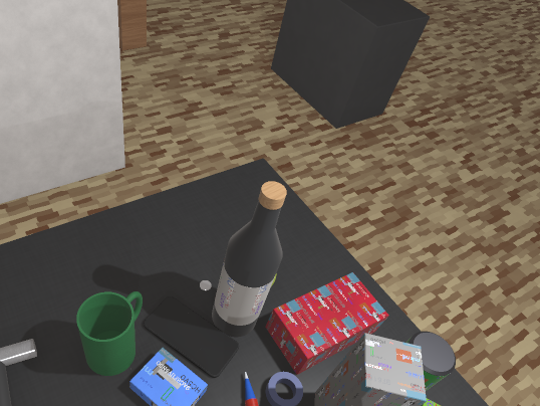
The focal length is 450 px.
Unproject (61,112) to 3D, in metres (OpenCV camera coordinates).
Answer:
(-0.712, -0.310, 1.483)

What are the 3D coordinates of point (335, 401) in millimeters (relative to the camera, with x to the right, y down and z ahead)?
(84, 257, 572)

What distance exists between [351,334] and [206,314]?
0.770ft

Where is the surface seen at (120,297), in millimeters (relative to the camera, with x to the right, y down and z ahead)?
(-206, 131, 590)

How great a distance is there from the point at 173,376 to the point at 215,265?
9.10 inches

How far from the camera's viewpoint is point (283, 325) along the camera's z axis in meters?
0.679

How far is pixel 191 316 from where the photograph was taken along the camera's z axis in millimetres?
709

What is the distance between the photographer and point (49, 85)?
54.95 inches

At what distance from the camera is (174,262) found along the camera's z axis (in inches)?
30.79

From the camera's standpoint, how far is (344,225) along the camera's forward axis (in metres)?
1.878

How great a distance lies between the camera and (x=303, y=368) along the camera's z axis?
0.679 m

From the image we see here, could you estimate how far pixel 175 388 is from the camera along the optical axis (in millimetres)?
603

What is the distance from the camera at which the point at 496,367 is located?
157.0 centimetres

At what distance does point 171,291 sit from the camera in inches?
29.14
